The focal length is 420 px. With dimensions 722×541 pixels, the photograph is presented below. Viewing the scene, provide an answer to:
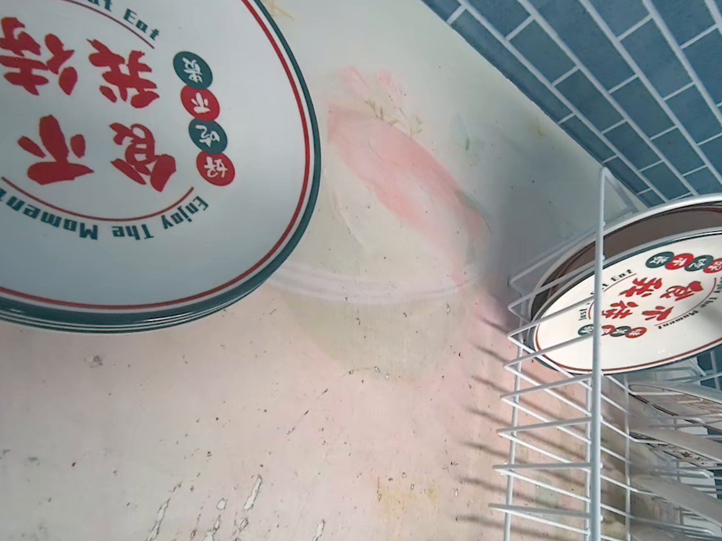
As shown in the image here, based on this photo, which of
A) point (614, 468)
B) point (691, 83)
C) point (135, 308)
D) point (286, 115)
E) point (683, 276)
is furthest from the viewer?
point (691, 83)

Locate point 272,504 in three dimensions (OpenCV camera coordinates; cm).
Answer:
(-4.8, 12.2, 22.3)

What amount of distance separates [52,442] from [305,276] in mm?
146

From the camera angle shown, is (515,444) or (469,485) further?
(515,444)

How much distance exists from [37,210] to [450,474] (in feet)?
0.907

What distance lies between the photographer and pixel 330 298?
28.2cm

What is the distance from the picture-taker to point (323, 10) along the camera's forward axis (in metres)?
0.352

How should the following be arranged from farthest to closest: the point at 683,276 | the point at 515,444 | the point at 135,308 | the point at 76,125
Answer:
the point at 515,444 > the point at 683,276 > the point at 76,125 > the point at 135,308

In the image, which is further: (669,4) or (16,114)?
(669,4)

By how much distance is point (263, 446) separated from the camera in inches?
9.07

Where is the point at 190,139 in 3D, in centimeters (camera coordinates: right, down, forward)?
(-8.5, -6.0, 23.8)

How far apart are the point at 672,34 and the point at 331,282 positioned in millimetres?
474

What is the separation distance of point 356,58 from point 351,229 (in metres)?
0.139

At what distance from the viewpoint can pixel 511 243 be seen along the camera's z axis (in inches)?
16.31

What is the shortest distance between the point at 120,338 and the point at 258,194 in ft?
0.315

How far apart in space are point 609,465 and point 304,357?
1.239 feet

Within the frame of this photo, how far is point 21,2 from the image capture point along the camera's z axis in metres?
0.214

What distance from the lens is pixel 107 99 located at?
0.222m

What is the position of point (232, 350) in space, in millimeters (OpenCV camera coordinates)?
(-70, 44, 238)

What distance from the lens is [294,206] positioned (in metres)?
0.241

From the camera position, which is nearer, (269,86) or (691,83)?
(269,86)

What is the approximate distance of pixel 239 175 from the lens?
24.5 centimetres

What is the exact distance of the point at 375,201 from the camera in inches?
12.92
